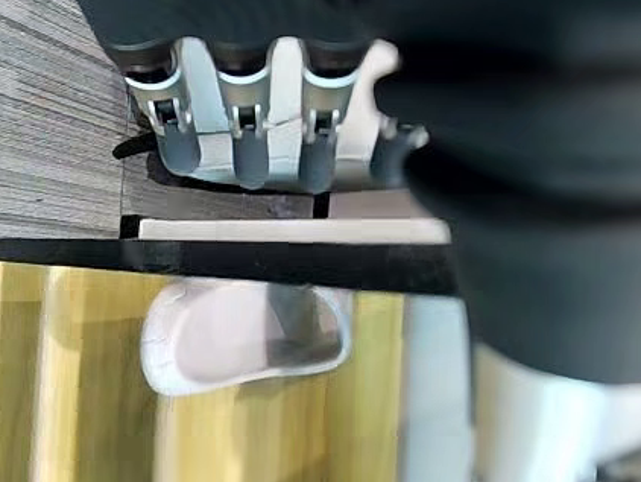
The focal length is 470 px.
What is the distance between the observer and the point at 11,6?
65.2cm

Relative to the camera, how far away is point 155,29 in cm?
8.8

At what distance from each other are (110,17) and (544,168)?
78 millimetres

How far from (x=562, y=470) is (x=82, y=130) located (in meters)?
0.807

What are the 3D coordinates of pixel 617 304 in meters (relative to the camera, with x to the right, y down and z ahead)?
(0.034, 0.007, 0.053)

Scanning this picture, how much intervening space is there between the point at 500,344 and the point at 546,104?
0.106 feet

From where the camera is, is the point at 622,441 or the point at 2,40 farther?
the point at 2,40

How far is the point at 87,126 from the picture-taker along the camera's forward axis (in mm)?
743

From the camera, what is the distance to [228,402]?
15.58 inches

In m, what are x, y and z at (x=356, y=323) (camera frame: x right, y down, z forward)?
(0.037, 0.088, 0.502)

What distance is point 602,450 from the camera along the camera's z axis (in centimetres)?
6.3

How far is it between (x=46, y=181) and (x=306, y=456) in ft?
1.756

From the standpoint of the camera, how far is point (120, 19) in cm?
8.6

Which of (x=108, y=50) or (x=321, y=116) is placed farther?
(x=321, y=116)

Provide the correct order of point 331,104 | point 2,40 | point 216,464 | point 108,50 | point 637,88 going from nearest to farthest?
1. point 637,88
2. point 108,50
3. point 331,104
4. point 216,464
5. point 2,40

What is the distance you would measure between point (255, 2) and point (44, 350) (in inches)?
18.02

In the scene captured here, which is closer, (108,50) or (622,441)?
(622,441)

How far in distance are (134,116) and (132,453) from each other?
0.548 metres

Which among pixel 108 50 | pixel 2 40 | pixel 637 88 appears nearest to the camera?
pixel 637 88

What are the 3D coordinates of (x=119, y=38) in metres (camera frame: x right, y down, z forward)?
(-0.039, -0.039, 0.093)

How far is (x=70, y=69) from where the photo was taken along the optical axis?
2.364ft

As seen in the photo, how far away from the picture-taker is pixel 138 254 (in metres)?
0.330

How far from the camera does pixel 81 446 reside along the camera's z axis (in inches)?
18.15
